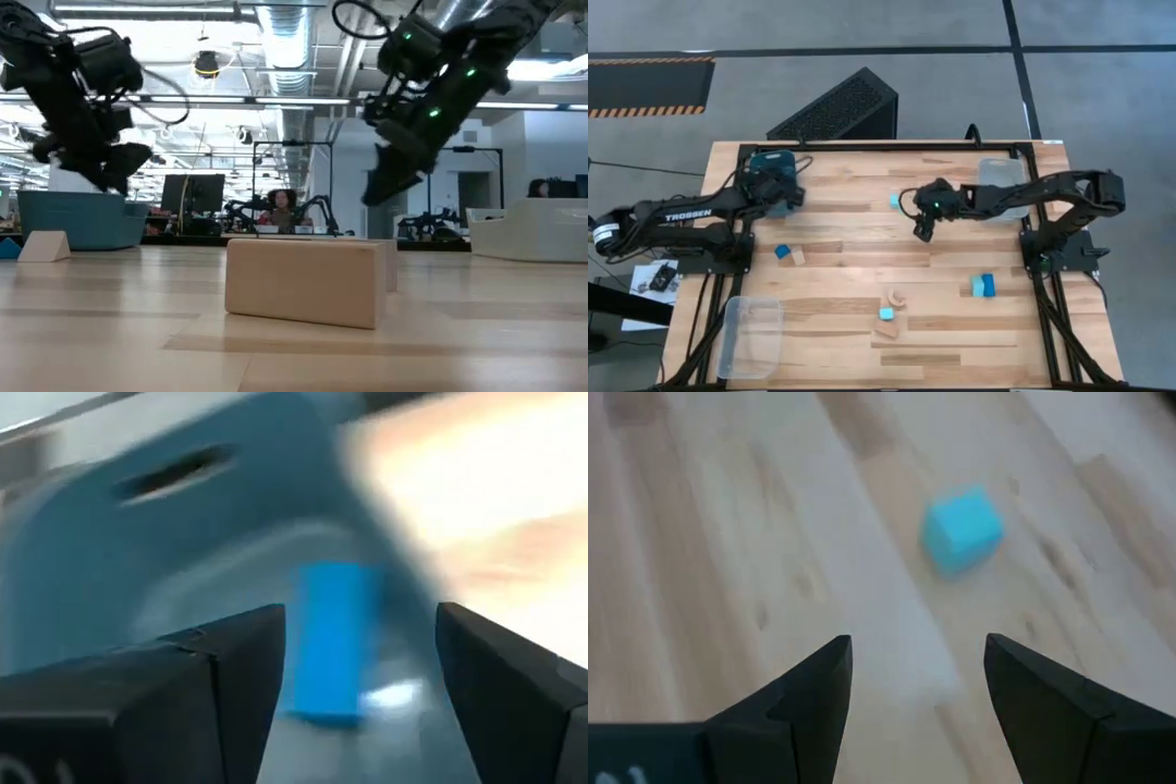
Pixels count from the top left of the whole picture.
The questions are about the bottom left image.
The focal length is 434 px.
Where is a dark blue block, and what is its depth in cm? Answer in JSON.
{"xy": [330, 637], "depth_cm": 17.8}
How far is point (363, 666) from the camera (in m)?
0.175
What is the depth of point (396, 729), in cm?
18.1
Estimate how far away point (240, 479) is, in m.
0.197
